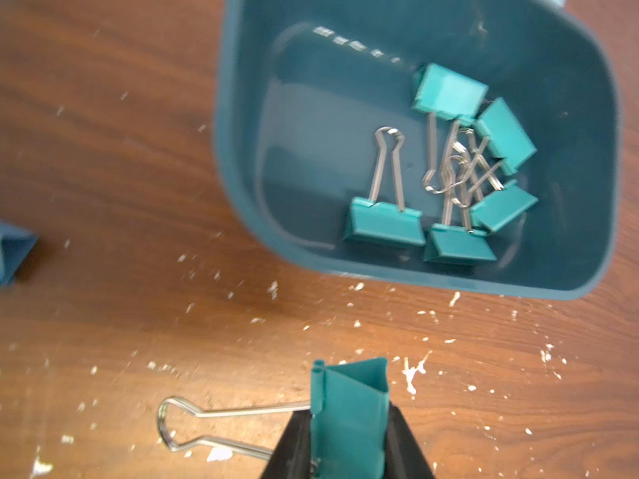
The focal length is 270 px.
I need to know which of point [603, 24] and point [274, 188] is farther from the camera.
Answer:
point [603, 24]
Say which is nearer to the lens: point [276, 370] or point [429, 306].
Answer:
point [276, 370]
By what amount is point [436, 239] deeper than point [64, 274], in centimeters? Just the number.
Answer:
4.1
